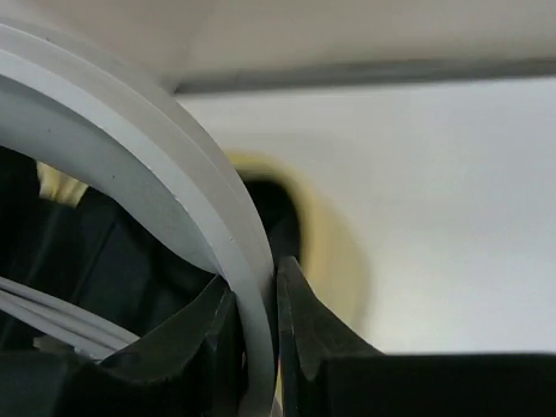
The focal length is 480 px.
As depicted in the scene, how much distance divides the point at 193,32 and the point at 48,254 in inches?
12.53

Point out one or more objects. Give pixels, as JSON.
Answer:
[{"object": "band", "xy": [73, 95]}]

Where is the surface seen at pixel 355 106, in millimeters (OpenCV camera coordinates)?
(78, -103, 475)

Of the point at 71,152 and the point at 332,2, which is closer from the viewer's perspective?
the point at 71,152

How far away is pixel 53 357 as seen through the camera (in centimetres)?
3.4

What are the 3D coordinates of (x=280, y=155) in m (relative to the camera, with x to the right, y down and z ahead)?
(0.003, -0.058, 0.516)

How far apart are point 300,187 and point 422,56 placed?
22.9 cm

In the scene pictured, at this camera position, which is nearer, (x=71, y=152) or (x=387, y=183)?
(x=71, y=152)

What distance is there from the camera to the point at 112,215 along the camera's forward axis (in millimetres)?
562

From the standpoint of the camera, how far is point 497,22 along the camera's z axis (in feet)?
1.214

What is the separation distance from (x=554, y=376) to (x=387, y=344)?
350mm

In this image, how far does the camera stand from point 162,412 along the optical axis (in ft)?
0.162

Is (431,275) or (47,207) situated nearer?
(431,275)

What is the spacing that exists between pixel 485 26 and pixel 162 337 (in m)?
0.391

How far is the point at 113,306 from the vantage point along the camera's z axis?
544 millimetres

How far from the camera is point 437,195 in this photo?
0.382 metres

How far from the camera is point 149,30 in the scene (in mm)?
629

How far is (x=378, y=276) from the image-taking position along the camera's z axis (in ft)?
1.282
